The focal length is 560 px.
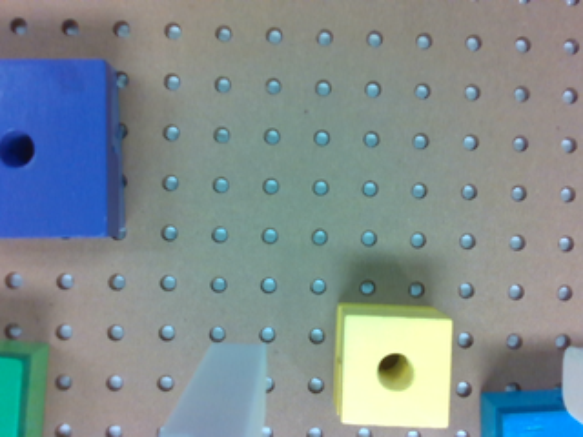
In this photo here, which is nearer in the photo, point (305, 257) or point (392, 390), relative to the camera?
point (392, 390)

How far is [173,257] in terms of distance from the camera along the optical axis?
28.3 cm

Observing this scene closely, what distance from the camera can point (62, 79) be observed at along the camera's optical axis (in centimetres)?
25.1

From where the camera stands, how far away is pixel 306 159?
0.933ft

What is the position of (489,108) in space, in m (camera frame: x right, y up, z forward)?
(0.100, 0.056, 0.287)

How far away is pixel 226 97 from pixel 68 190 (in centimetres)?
8.9

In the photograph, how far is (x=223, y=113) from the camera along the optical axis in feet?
0.929

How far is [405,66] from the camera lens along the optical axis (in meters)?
0.286

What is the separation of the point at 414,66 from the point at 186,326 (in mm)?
176

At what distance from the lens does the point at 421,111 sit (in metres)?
0.286

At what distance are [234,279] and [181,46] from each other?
0.395 ft

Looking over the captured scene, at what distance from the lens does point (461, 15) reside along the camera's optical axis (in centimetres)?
28.7

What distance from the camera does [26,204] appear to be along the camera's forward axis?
25.1cm

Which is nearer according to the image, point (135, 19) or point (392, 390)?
point (392, 390)

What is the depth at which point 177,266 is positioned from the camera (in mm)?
283

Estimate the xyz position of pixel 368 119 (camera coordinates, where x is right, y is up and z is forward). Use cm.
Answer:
(3.9, 5.0, 28.5)

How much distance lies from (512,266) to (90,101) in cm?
22.1

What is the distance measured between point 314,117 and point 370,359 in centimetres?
12.2

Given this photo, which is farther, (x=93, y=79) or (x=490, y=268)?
(x=490, y=268)

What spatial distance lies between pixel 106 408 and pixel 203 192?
119 millimetres

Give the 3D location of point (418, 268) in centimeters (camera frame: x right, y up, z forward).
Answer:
(6.4, -2.6, 28.6)
